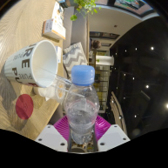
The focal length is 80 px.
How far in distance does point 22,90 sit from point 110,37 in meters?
4.816

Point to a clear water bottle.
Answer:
(81, 105)

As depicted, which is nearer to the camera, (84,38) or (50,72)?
(50,72)

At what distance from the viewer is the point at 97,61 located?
15.987 ft

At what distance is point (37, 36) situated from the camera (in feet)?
0.672

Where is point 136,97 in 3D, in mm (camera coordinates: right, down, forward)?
(2379, 622, 2808)

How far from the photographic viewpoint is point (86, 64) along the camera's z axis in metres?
1.334

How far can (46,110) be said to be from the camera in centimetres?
33.3

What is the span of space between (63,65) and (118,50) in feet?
14.834

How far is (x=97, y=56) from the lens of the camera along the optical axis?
4.787 metres

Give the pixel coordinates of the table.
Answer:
(10, 31)

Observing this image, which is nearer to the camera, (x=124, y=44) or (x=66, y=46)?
(x=66, y=46)

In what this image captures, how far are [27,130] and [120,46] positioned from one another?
17.017ft

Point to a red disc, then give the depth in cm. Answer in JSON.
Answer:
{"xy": [24, 107], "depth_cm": 18.5}

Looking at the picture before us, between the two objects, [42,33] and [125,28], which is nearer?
[42,33]

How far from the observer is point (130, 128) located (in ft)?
8.571

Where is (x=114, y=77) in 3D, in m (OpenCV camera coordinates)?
(2.396, -0.484, 5.643)

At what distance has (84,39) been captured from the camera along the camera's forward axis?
1.224m

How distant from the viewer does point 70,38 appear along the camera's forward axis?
112.6cm

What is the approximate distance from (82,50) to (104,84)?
5424 mm

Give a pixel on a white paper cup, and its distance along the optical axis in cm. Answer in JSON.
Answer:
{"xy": [34, 64], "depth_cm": 14.5}
